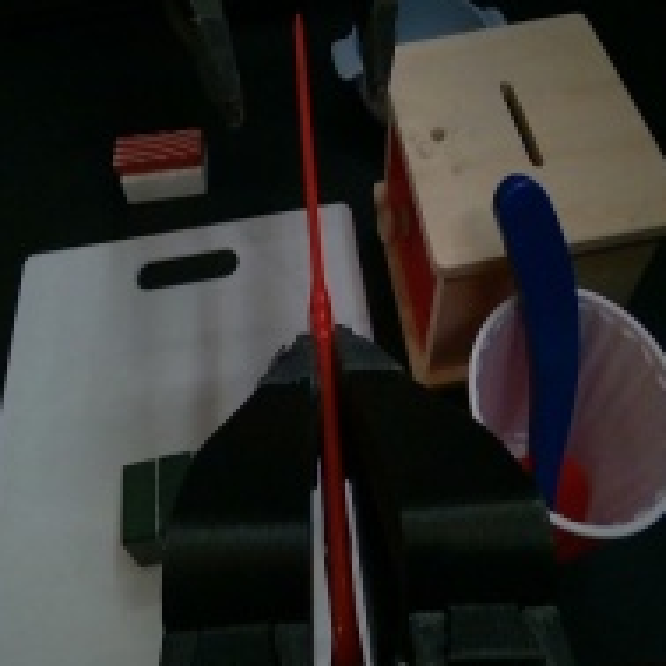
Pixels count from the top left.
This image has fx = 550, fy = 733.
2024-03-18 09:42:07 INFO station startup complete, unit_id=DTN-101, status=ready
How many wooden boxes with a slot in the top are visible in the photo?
One wooden box
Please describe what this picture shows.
A dark gripper holds a long, thin red object above a dark surface on which there are a white board with a handle slot, small blocks, a wooden box and a white container with a blue-handled item in it.
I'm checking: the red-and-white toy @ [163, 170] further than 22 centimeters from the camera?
Yes.
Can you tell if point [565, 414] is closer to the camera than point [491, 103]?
Yes.
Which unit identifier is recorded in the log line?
DTN-101
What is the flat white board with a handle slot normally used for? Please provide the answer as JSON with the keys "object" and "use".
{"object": "cutting board", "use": "providing a surface on which to cut food"}
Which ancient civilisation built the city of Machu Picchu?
The Inca civilisation
